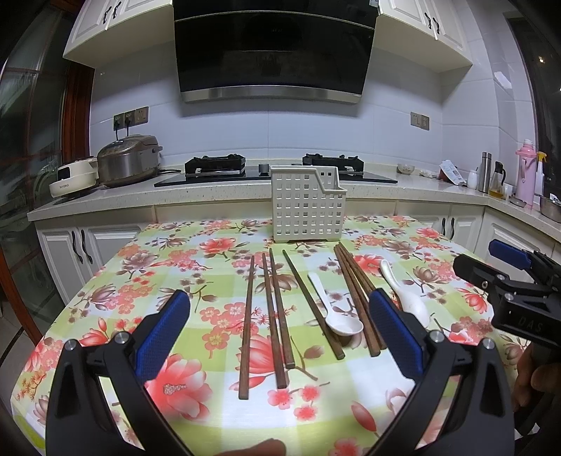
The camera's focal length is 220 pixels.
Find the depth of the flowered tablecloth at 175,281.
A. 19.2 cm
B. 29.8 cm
B. 29.8 cm
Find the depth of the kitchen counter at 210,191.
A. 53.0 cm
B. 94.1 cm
A. 53.0 cm
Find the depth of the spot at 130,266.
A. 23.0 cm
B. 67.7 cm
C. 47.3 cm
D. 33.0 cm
D. 33.0 cm
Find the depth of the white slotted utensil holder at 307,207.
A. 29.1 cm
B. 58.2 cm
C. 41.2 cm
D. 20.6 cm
C. 41.2 cm
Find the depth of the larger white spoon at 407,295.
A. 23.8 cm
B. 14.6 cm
A. 23.8 cm
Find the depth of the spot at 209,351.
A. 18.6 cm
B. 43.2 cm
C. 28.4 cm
A. 18.6 cm
